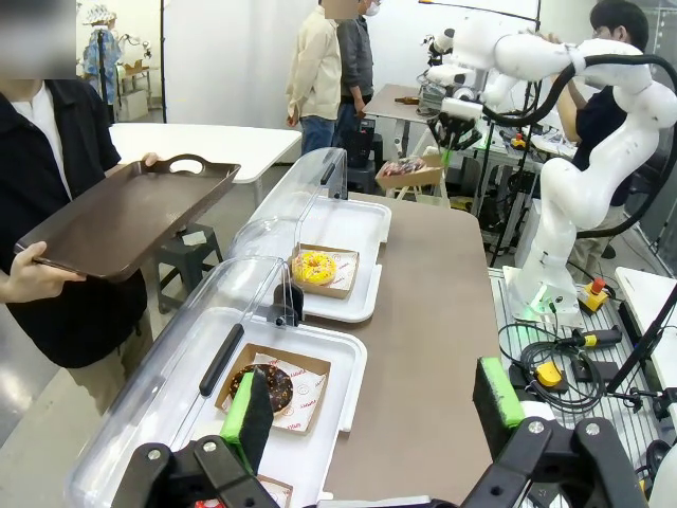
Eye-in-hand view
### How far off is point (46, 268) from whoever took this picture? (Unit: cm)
40.0

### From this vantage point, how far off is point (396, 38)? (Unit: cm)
273.0

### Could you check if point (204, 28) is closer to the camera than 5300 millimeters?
Yes

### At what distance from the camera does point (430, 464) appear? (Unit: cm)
48.2

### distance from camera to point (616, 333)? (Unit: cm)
84.1

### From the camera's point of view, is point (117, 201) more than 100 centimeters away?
No

